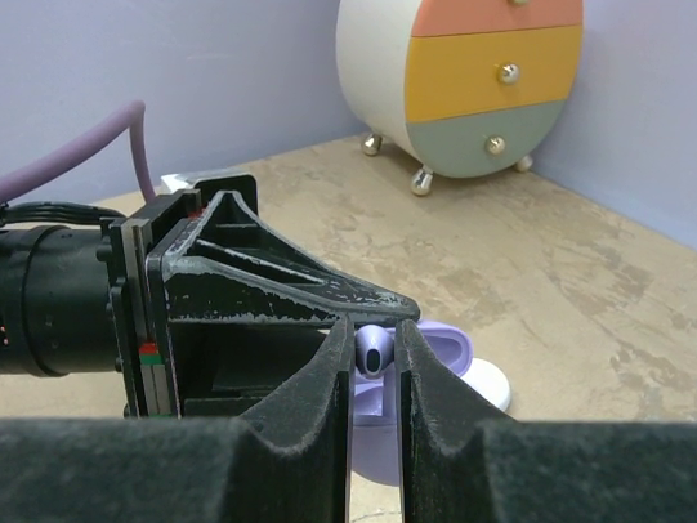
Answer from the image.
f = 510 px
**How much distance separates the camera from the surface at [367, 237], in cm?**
52.0

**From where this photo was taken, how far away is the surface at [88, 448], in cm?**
3.5

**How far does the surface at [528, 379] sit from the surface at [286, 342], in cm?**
23.9

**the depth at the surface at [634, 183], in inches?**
22.1

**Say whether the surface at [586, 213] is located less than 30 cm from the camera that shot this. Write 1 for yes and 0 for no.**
0

